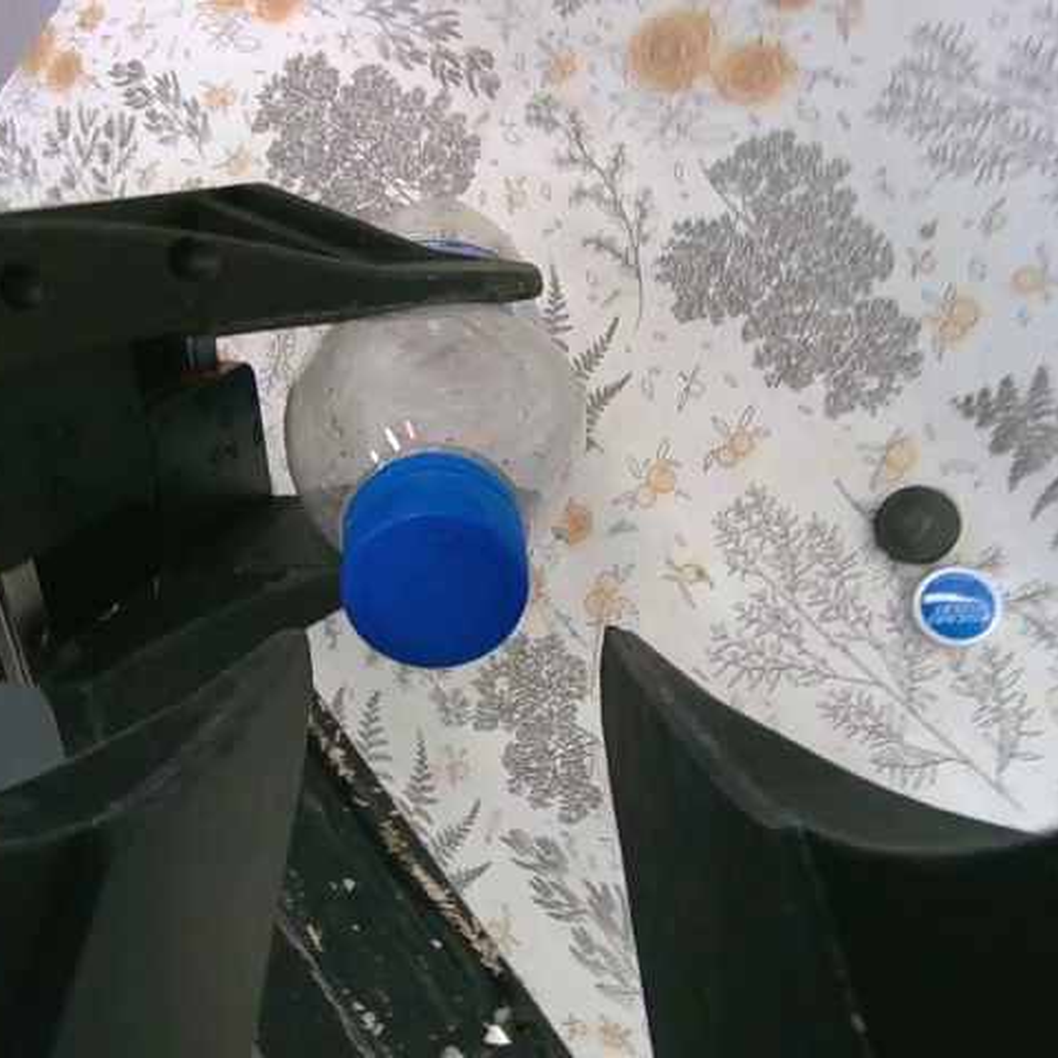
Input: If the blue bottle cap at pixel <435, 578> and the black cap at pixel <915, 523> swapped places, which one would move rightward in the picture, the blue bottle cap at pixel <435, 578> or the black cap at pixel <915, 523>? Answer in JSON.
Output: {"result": "the blue bottle cap"}
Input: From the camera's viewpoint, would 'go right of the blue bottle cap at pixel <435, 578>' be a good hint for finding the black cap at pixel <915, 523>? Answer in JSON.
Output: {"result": "yes"}
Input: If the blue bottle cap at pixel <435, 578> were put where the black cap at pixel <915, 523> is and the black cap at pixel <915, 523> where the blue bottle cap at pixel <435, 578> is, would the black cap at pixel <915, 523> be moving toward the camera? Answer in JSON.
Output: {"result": "yes"}
